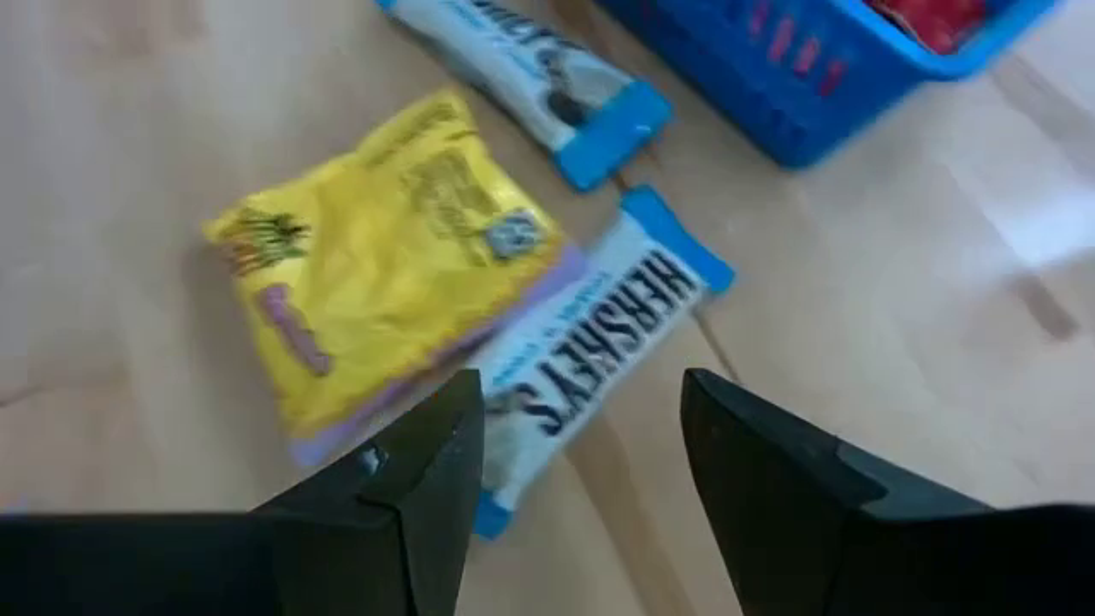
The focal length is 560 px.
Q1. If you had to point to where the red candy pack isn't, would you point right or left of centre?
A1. left

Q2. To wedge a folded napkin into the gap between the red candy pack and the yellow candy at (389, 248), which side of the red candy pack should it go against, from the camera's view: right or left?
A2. left

